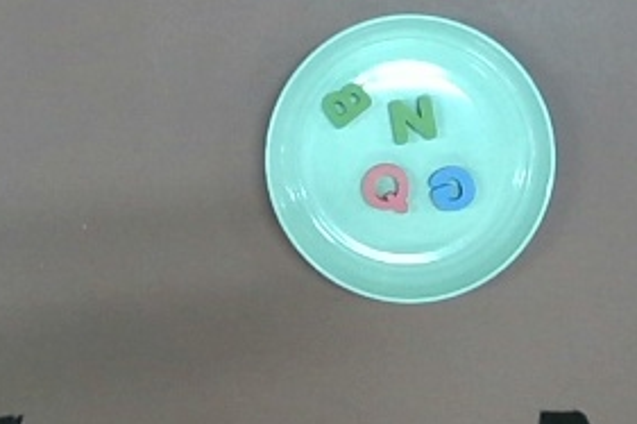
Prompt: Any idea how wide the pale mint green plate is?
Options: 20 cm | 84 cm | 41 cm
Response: 20 cm

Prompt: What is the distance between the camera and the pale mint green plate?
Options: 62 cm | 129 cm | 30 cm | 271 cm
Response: 62 cm

